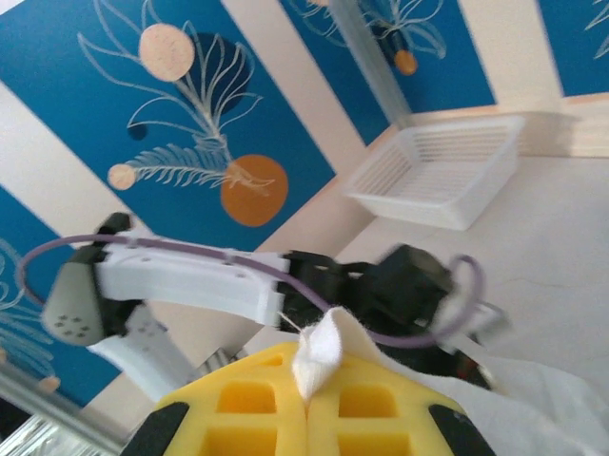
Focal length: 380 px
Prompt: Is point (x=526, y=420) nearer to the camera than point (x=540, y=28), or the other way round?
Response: Point (x=526, y=420).

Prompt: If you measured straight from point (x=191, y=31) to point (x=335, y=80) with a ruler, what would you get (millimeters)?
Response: 332 mm.

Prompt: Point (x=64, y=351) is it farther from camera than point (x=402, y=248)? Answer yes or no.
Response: Yes.

